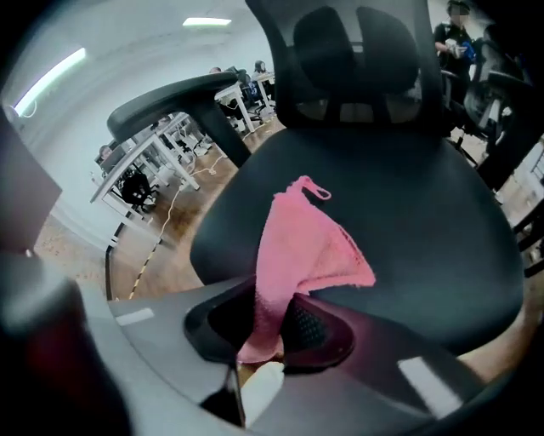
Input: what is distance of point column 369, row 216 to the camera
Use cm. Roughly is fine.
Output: 12cm
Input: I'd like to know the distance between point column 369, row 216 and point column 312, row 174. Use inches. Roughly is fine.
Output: 4in
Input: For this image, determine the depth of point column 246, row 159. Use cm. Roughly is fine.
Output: 27cm
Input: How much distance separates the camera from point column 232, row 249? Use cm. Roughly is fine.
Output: 14cm
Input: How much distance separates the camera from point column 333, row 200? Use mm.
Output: 147mm
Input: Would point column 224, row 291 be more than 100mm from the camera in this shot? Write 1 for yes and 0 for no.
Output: 0
